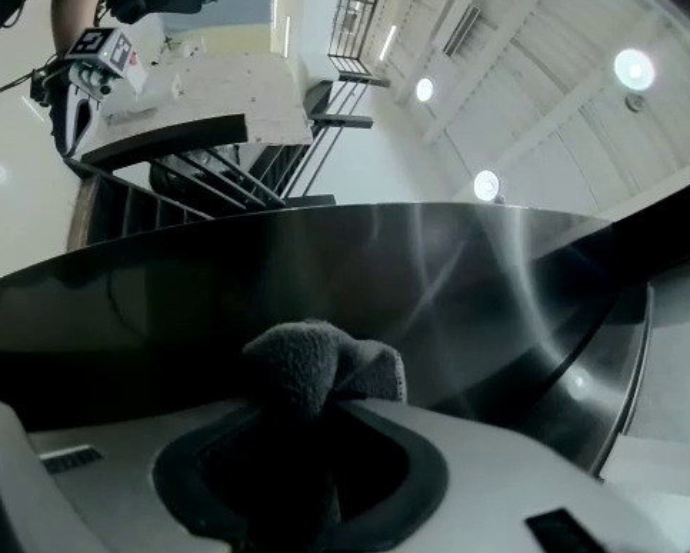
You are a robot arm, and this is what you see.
For this image, determine the depth of the dark grey cloth at (312, 357). Measure in cm. Round it. Just the number. 9
What's the depth of point (129, 280) in this frame (cm)? Round it. Just the number. 10
Next, the distance between the dark grey cloth at (312, 357) and point (477, 265). Measure in cm. Round it. Just the number. 17
i need the depth for point (270, 199)
Measure in cm. Round it. Just the number. 212
Assess if point (477, 265) is at a larger distance from the camera than point (409, 280). Return a boolean. true
Camera-to-point (319, 333) range (cm)? Round it. Just the number. 10
What is the true 3D distance from point (270, 199) to point (409, 280) (cm)? Round it. Just the number. 228
Please estimate how far point (319, 333) lies from point (395, 212). Measure in cm. Round it. Just the number. 12
